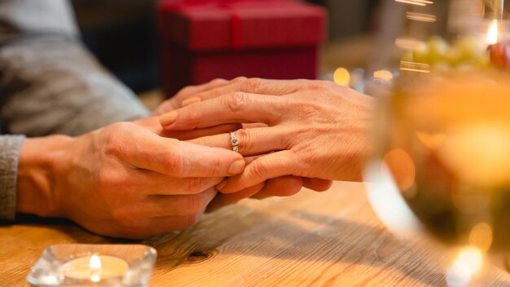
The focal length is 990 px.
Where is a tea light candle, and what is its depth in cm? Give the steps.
Pixel: (95, 267)
Edges: (62, 269), (128, 266)
Span in pixels = sqrt((128 - 62)^2 + (269 - 266)^2) = 66 px
Physical span: about 3.8 cm
Distance from the camera = focal length * physical span / span in pixels = 990 * 3.8 / 66 = 57.0 cm
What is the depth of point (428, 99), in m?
0.498
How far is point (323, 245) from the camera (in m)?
0.647
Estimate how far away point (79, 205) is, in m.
0.676
